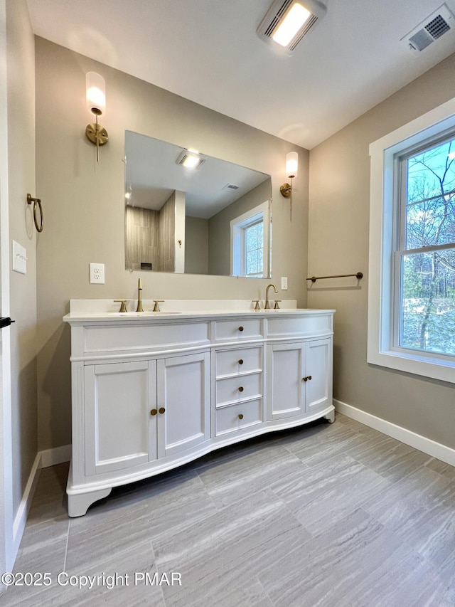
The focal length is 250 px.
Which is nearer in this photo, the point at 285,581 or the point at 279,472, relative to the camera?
the point at 285,581

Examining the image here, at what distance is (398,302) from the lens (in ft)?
6.32

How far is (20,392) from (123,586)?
90 cm

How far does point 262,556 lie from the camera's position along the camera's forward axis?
977 millimetres

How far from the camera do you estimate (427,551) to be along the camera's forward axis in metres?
1.00

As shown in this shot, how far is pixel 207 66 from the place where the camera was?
5.35ft

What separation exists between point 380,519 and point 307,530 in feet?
1.20

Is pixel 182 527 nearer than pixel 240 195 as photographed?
Yes

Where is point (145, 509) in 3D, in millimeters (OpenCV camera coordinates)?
(-398, 996, 1202)

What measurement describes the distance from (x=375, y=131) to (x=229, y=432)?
8.14ft

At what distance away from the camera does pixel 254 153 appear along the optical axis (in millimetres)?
2186

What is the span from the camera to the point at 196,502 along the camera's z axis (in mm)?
1240

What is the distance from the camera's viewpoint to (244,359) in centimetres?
161

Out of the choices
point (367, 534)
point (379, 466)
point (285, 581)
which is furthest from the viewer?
point (379, 466)

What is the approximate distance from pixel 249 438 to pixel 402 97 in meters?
2.65

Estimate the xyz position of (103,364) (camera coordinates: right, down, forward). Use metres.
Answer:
(-0.59, 0.29, 1.18)

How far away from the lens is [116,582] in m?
0.89

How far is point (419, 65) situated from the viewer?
5.25 ft

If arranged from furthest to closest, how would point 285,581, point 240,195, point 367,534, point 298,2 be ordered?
point 240,195 > point 298,2 > point 367,534 > point 285,581

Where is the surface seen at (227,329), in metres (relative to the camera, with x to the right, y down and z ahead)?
(0.00, 0.16, 1.54)

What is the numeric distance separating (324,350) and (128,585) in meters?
1.69

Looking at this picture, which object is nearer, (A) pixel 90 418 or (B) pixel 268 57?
(A) pixel 90 418

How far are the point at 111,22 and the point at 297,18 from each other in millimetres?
1023
